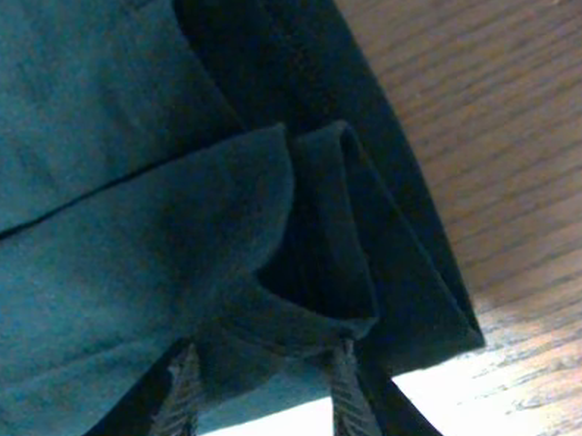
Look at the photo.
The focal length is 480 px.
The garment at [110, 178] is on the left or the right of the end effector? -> left
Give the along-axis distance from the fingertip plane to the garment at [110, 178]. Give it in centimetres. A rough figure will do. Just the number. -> 3
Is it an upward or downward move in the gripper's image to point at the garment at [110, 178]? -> up
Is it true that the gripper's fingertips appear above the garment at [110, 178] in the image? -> no
